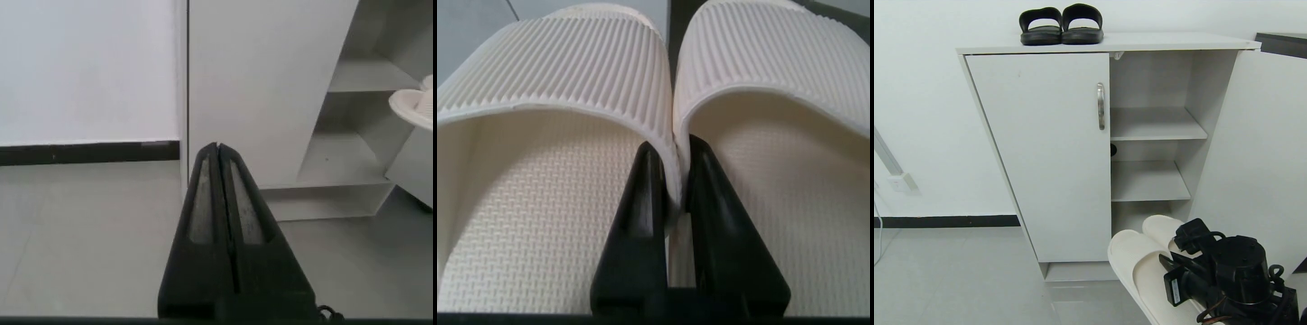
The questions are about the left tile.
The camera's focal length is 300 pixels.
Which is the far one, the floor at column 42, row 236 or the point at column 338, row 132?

the point at column 338, row 132

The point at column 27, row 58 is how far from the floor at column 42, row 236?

0.38 metres

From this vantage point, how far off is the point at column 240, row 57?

0.42 metres

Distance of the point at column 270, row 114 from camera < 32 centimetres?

no

